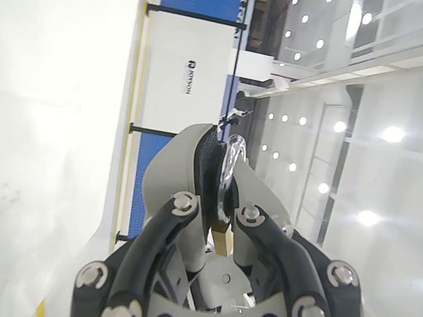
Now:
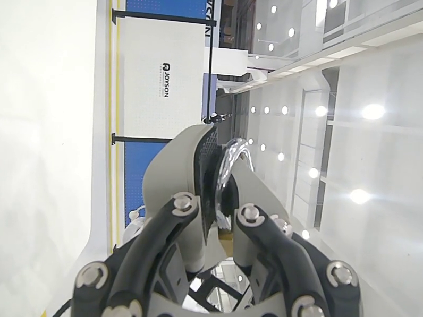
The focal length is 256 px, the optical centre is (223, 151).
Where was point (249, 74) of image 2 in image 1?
[272, 81]
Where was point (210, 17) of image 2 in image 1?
[240, 20]
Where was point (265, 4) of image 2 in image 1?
[297, 12]
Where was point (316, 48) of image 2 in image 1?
[344, 62]
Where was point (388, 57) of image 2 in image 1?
[416, 81]
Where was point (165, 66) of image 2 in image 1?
[191, 63]
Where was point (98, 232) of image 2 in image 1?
[108, 218]
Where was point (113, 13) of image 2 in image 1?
[147, 6]
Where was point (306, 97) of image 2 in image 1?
[327, 111]
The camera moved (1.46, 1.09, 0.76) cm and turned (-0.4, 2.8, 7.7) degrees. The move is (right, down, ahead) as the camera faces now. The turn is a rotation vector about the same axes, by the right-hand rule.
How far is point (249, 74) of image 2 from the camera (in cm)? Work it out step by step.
Same point in image 1: (272, 81)
Lens distortion: small
Corrected for the turn = (272, 81) rotated by (0.4, -2.8, -7.7) degrees = (249, 75)
Shift in y = 75 - 74 = 1 px, too small to triangulate
Depth ≈ 1200.5 cm
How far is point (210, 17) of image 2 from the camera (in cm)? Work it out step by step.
Same point in image 1: (240, 20)
Lens distortion: small
Corrected for the turn = (240, 20) rotated by (0.4, -2.8, -7.7) degrees = (210, 18)
Shift in y = 18 - 17 = 1 px, too small to triangulate
Depth ≈ 295.2 cm
